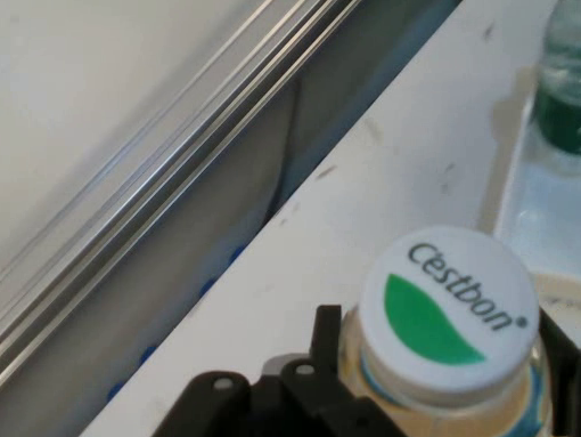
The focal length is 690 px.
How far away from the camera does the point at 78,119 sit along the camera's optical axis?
2.085ft

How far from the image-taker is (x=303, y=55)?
690 millimetres

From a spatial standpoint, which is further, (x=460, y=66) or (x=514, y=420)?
(x=460, y=66)

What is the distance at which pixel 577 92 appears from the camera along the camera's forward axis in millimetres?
417

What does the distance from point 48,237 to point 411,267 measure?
1.743ft

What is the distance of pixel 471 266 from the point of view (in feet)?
0.489

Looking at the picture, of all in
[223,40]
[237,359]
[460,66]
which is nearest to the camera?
[237,359]

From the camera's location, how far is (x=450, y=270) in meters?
0.149

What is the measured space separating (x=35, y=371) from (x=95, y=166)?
9.03 inches

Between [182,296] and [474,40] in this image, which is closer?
[474,40]

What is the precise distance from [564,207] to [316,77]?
0.439 m

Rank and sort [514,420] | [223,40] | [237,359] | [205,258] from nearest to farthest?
[514,420] → [237,359] → [223,40] → [205,258]

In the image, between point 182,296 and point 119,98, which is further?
point 182,296

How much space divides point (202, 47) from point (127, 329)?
1.151 ft

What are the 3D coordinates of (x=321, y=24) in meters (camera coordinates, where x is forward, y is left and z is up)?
(0.685, -0.031, 0.192)

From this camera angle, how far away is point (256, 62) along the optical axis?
25.92 inches

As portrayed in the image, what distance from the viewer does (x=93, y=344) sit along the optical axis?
782 mm

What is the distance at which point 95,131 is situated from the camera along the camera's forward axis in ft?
2.145

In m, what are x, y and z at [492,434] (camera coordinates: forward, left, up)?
(0.144, -0.042, -0.045)

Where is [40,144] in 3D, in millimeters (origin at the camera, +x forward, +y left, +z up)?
(624, 223, 66)

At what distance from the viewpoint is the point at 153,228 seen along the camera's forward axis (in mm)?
660

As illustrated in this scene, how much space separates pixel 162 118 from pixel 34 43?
5.27 inches

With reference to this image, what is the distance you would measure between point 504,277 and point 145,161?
1.720ft
